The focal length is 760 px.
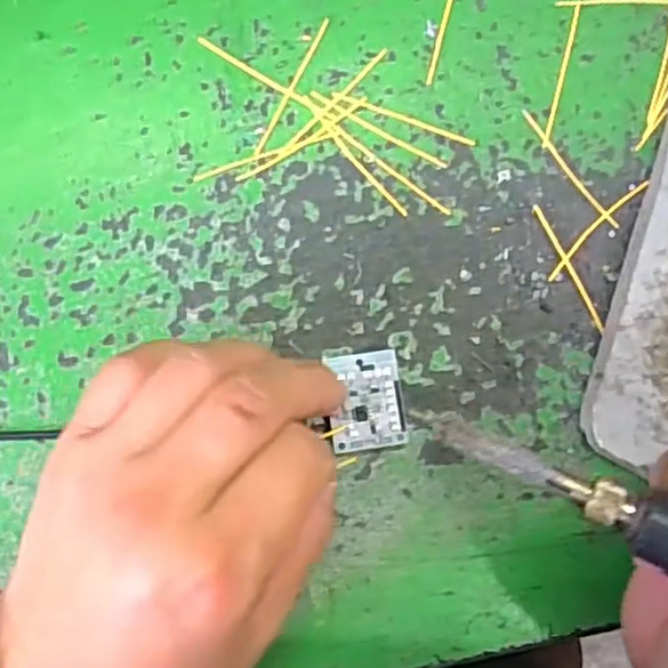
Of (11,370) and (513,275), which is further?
(513,275)

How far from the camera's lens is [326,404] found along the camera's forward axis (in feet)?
0.732

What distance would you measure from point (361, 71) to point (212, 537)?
165mm

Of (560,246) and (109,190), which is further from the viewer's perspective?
(560,246)

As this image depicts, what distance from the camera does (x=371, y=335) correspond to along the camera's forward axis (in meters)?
0.263

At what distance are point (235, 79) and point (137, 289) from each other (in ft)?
0.254

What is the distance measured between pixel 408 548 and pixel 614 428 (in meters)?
0.083

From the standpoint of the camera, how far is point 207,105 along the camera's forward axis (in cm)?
25.2

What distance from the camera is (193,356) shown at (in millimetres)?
203

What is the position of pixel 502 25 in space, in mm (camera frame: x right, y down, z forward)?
(60, -110, 272)

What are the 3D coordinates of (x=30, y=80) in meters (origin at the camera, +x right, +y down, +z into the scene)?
(-0.097, -0.081, 0.243)

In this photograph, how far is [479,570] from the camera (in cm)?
26.8

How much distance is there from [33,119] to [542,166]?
17.4cm

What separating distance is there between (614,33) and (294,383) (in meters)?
0.182

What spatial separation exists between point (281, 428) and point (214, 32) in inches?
5.48

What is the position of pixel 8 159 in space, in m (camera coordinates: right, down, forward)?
(-0.103, -0.055, 0.241)

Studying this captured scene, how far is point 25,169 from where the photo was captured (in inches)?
9.52

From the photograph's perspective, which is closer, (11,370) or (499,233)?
(11,370)

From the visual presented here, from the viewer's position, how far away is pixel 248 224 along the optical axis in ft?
0.836

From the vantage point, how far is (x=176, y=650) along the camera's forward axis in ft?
0.594

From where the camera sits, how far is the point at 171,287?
0.821 ft
